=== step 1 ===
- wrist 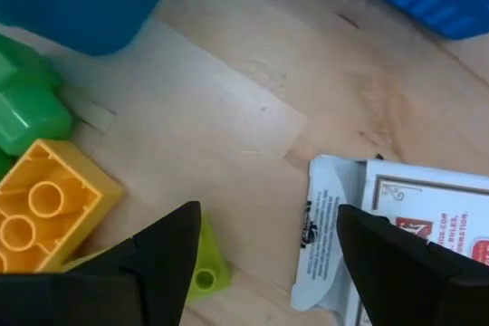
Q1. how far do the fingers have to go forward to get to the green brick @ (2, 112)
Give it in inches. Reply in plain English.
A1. Looks like 0.2 inches.

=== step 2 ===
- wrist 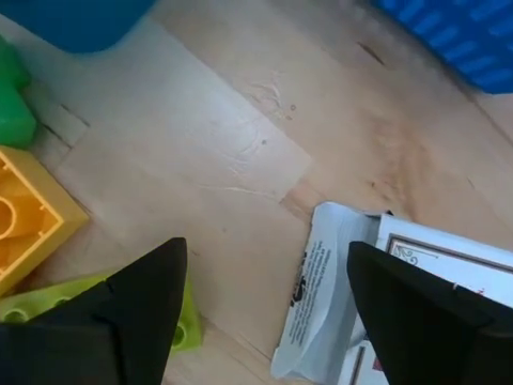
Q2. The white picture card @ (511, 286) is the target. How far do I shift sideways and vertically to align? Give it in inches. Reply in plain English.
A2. The move is 3.1 inches to the right and 0.4 inches down.

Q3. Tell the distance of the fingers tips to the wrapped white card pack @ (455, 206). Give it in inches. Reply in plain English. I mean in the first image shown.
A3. Around 2.7 inches to the wrapped white card pack @ (455, 206).

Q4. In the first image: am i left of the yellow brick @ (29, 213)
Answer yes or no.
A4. No.

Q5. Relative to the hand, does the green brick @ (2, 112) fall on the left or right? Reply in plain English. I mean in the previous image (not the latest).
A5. Left.

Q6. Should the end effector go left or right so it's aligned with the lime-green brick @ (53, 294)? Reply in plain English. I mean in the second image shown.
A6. Should be left.

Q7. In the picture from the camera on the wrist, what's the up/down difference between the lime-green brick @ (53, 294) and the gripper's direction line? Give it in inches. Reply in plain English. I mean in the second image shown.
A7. Approximately 0.6 inches down.

